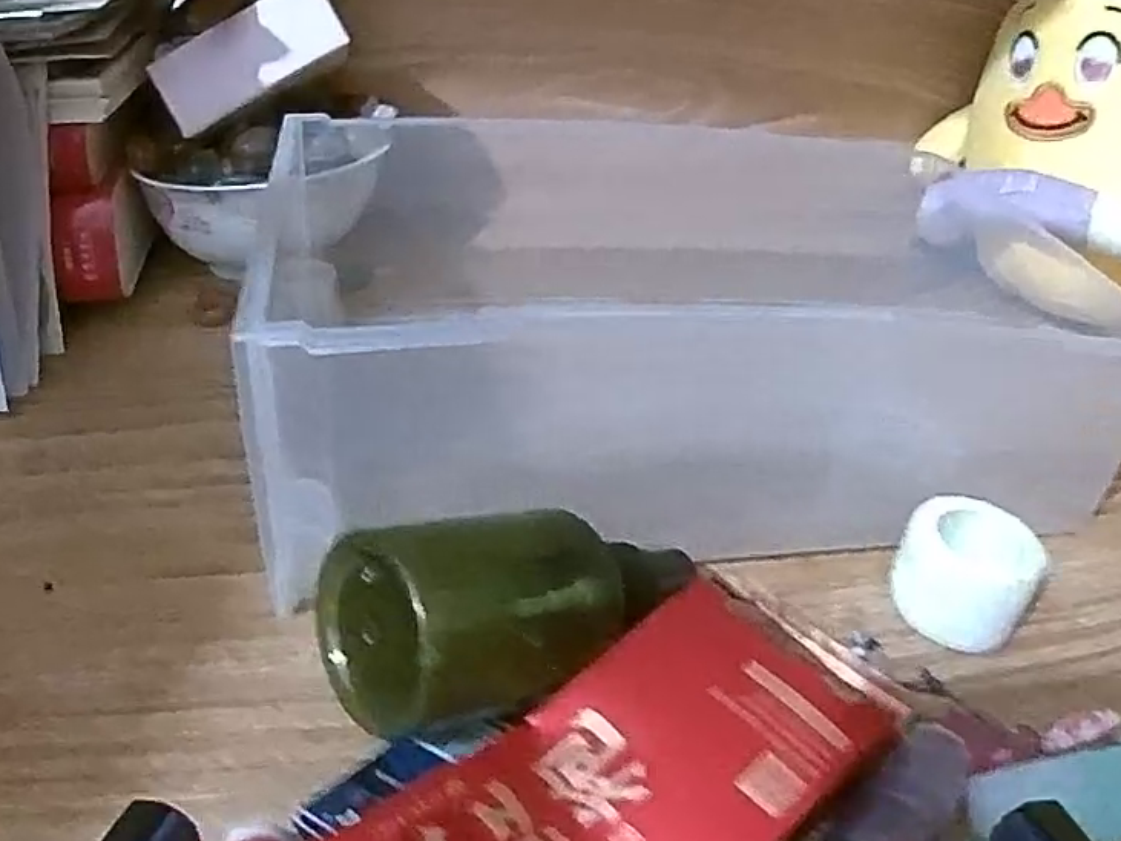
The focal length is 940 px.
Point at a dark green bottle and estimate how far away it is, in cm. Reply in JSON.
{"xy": [439, 620], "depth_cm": 17.2}
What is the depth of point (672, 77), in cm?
41.5
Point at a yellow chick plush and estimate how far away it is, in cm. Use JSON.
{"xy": [1112, 86], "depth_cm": 32.8}
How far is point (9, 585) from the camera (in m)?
0.218
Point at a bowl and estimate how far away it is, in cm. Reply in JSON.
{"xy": [216, 218], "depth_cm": 31.0}
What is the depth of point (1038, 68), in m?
0.356
